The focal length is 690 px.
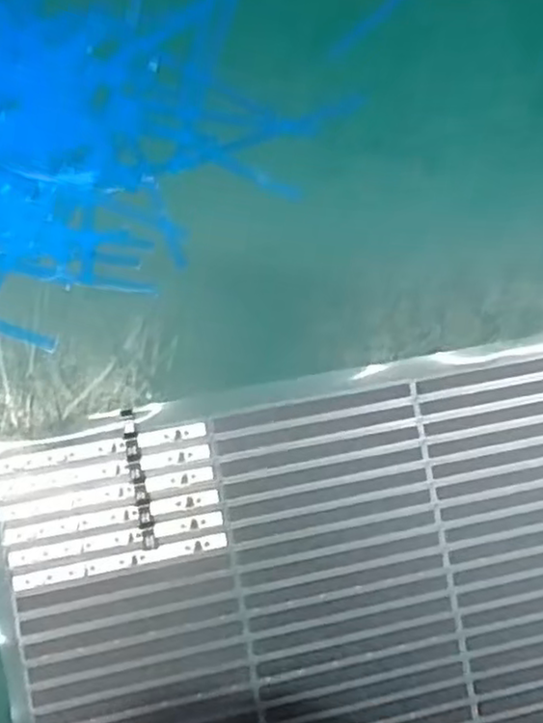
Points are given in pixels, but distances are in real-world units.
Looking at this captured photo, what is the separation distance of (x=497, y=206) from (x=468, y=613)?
0.126m

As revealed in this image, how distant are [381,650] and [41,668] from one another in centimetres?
9.8

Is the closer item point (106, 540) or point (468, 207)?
point (106, 540)

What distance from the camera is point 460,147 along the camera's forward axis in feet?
0.713

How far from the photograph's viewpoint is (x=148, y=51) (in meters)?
0.206

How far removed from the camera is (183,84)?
0.206m

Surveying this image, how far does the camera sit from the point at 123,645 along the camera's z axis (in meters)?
0.199

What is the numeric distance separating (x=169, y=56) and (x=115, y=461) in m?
0.120

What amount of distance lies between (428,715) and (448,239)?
0.144 meters

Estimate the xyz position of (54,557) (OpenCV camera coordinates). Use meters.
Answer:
(-0.061, 0.055, 0.196)

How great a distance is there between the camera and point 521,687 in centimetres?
21.2

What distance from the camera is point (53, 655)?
19.6 cm

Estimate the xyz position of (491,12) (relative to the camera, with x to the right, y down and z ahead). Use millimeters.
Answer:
(70, -112, 220)

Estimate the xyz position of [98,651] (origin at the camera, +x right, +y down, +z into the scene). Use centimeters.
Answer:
(-4.9, 8.2, 19.8)

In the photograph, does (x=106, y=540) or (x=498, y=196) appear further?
(x=498, y=196)

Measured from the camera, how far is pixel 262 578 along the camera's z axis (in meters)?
0.204

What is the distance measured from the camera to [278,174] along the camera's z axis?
209 millimetres

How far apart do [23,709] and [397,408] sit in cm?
13.6

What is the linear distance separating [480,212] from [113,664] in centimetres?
17.5

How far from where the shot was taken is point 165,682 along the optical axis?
19.9 cm
